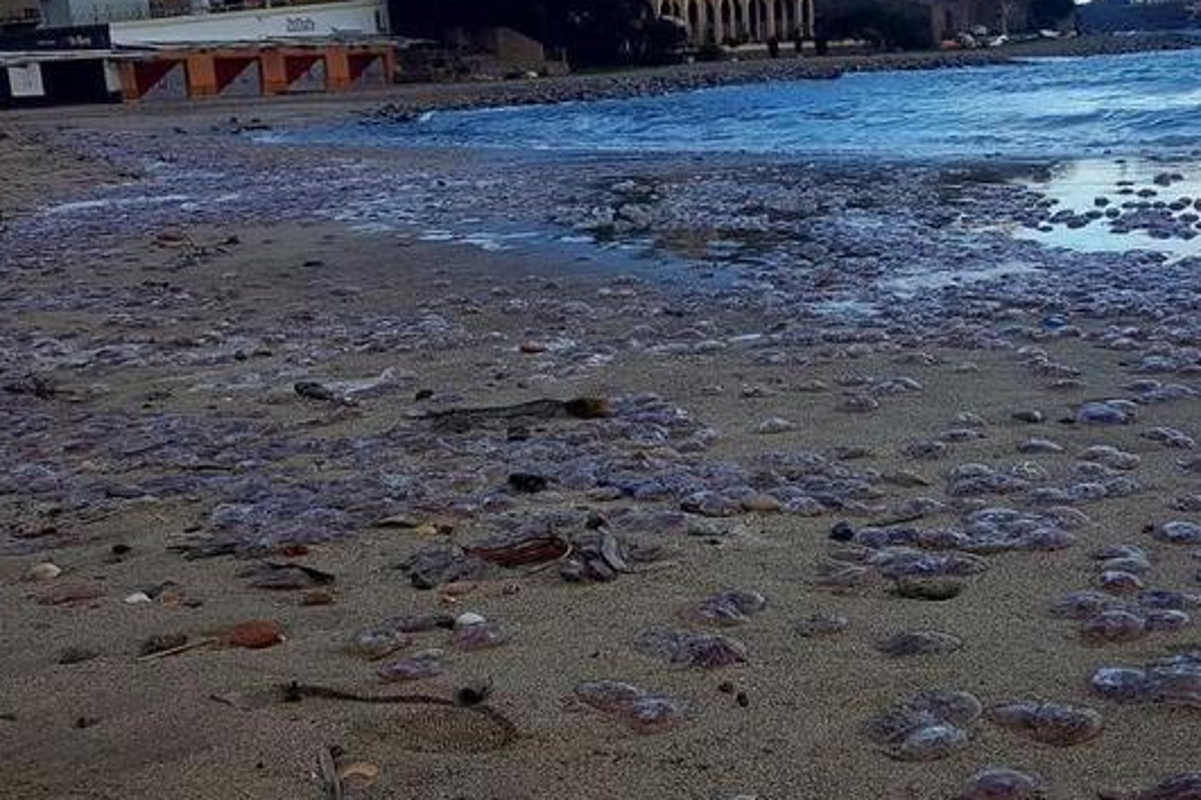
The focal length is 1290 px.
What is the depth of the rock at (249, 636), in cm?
382.0
